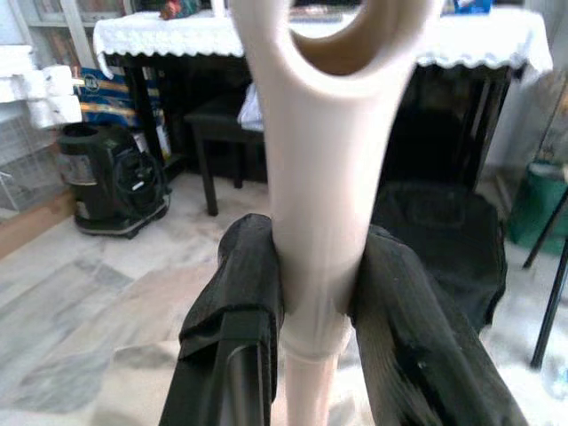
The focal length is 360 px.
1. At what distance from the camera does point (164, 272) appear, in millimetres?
About 1181 millimetres.
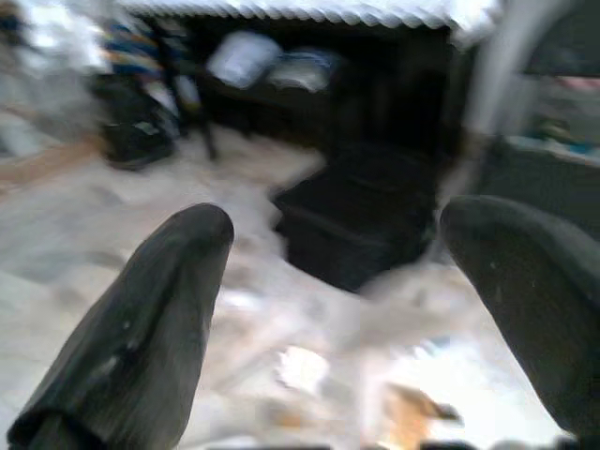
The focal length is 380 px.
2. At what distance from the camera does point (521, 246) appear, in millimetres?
About 72 millimetres.
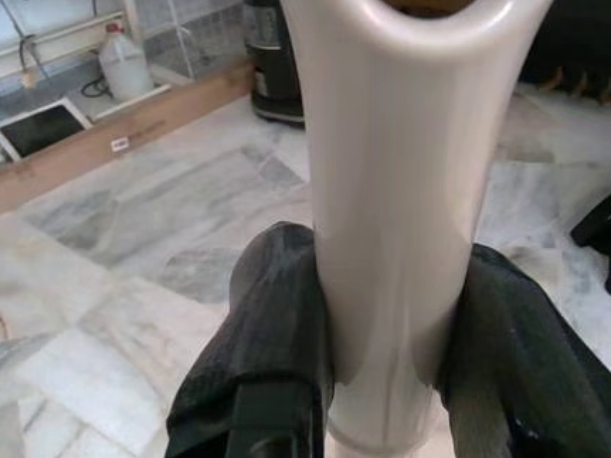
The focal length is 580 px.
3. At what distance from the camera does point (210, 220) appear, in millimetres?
About 1342 millimetres.
